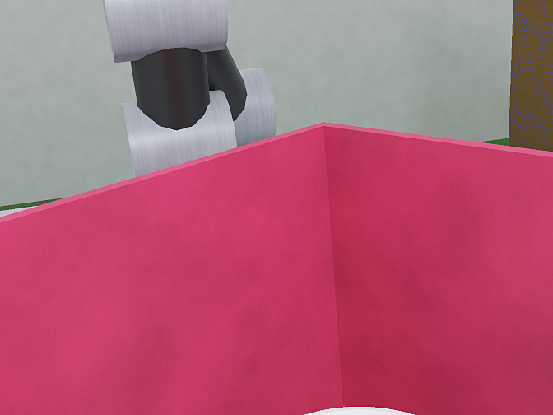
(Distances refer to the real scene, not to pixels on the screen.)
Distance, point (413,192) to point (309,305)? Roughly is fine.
5 inches

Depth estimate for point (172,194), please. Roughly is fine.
13 inches

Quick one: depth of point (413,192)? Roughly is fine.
14 inches

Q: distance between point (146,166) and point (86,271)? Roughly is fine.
11 inches

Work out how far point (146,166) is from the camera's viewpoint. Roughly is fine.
23 inches

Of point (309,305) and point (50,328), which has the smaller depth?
Point (50,328)

